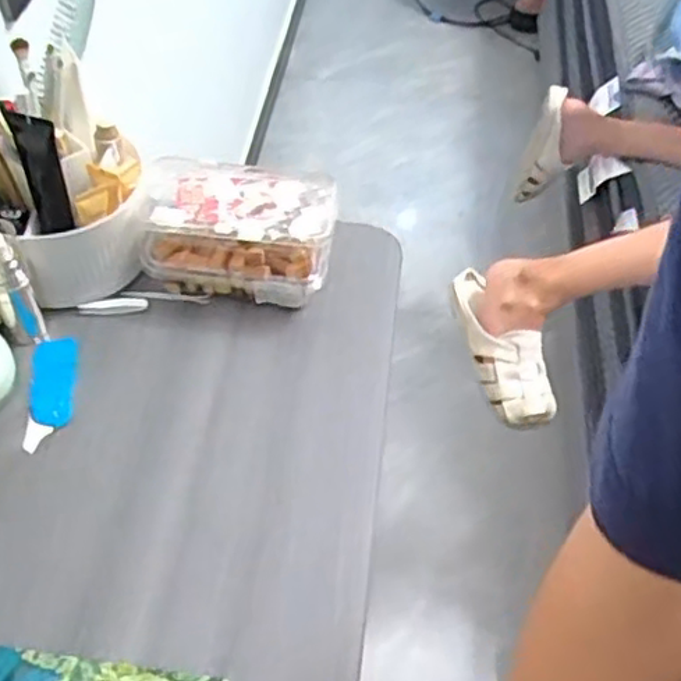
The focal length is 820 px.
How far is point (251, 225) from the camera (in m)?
0.634
